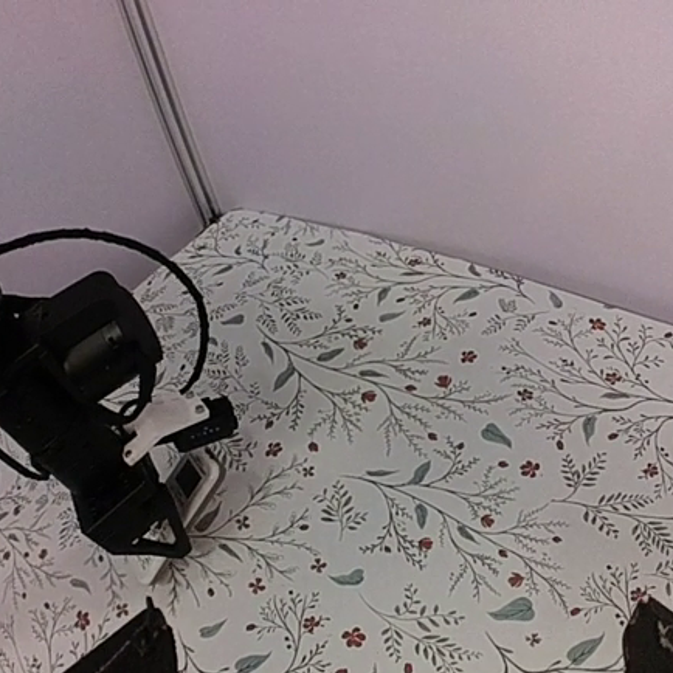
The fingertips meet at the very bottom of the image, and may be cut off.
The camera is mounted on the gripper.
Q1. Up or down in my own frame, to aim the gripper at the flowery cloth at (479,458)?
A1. Down.

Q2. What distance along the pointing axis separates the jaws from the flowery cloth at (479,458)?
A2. Approx. 314 millimeters.

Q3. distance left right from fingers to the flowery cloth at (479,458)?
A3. 77 millimeters to the right.

